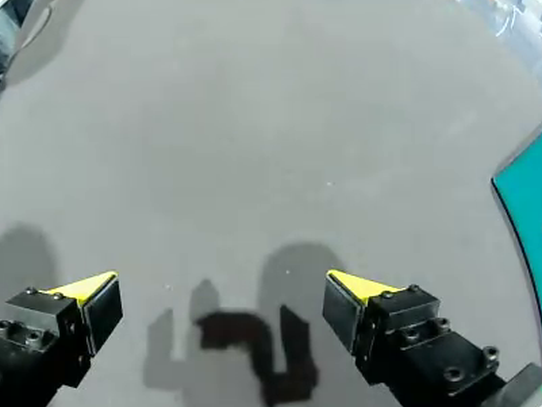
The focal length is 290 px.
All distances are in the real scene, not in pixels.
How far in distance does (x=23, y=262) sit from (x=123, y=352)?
0.15m

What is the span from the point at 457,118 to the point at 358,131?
151mm

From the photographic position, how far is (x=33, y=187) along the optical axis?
0.24 meters

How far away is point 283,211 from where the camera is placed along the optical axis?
248 millimetres

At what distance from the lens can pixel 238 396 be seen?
7.45 inches

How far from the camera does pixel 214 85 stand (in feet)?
0.98

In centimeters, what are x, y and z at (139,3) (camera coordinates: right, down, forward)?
(-22.0, -35.4, 37.7)

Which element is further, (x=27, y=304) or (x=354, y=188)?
(x=354, y=188)

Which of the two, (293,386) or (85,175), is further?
(85,175)

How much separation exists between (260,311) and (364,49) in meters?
0.34

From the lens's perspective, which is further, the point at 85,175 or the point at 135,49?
the point at 135,49

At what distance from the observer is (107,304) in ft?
0.28

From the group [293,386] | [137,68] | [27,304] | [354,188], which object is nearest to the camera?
[27,304]

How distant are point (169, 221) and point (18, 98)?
35.1 centimetres

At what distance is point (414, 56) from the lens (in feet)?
1.09

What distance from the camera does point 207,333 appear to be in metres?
0.21

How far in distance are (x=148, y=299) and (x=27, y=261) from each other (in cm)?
14.7

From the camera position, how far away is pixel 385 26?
357 mm

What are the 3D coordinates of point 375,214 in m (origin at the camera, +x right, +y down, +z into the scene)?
(0.095, 0.011, 0.249)

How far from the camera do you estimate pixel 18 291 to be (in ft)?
0.66

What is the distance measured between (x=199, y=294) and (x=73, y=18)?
1.836ft

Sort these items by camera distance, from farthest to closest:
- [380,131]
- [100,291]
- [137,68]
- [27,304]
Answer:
[137,68]
[380,131]
[100,291]
[27,304]

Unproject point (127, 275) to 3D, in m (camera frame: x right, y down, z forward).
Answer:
(-0.121, 0.065, 0.220)
